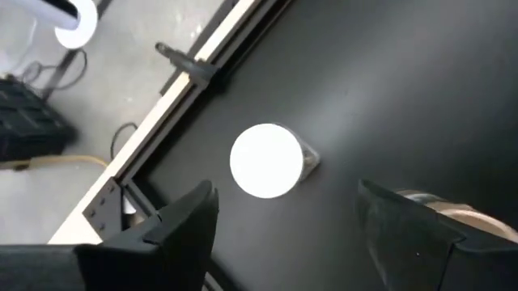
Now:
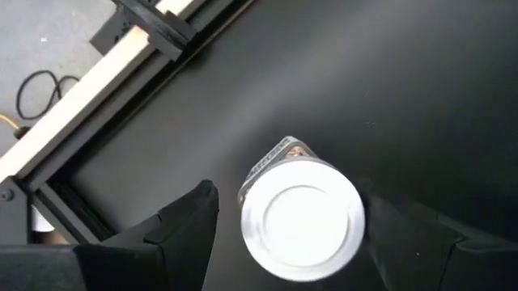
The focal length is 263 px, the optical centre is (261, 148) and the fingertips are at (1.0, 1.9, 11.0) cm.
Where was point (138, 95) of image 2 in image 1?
[185, 116]
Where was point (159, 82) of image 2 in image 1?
[198, 105]
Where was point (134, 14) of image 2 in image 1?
[180, 64]
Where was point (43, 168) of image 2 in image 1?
[129, 170]
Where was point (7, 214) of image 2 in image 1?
[110, 201]
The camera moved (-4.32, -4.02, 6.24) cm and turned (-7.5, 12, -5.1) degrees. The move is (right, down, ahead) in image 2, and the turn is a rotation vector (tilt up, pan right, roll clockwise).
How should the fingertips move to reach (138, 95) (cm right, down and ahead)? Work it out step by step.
In image 1: (185, 116)
Lens distortion: small
Without the rotation = (185, 116) rotated by (7.5, -12, 5.1) degrees = (123, 65)
Parallax in y = 65 - 95 = -30 px
Pixels from centre = 65 - 148 = -83 px
Depth = (focal length · move down - pixels from centre · move ahead) / parallax = (263 · (-4.02) - (-83) · 6.24) / (-30) = (-1057.26 - (-517.92)) / (-30) = -539.34 / (-30) = 18.0 cm
Right of the camera = (x - centre x) · depth / focal length = (138 - 261) · 18.0 / 263 = -8.4 cm
Down from the camera = (y - centre y) · depth / focal length = (95 - 148) · 18.0 / 263 = -3.6 cm
Offset = (right, down, depth) - fingertips = (-8.4, -3.6, 18.0) - (1.0, 1.9, 11.0) = (-9.4, -5.5, 7.0) cm
Would the fingertips close on that exact spot? no
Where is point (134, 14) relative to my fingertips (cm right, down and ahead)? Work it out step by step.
In image 1: (180, 64)
Lens distortion: small, but the point shifts too little to triangulate reliably
Depth ≈ 15.9 cm
Right of the camera ≈ -7.8 cm
Down from the camera ≈ -8.2 cm
Offset = (right, down, depth) - fingertips = (-7.8, -8.2, 15.9) - (1.0, 1.9, 11.0) = (-8.8, -10.1, 4.9) cm
Would the fingertips close on that exact spot? no
